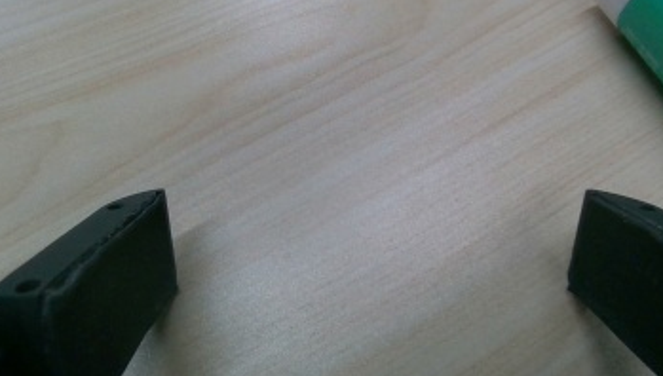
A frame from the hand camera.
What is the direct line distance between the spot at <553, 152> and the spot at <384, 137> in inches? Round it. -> 2 inches
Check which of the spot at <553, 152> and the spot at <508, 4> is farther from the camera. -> the spot at <508, 4>
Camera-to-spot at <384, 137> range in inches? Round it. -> 5 inches
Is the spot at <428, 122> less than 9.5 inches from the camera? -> yes
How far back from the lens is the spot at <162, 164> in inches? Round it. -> 4 inches
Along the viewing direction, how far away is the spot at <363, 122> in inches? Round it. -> 5 inches
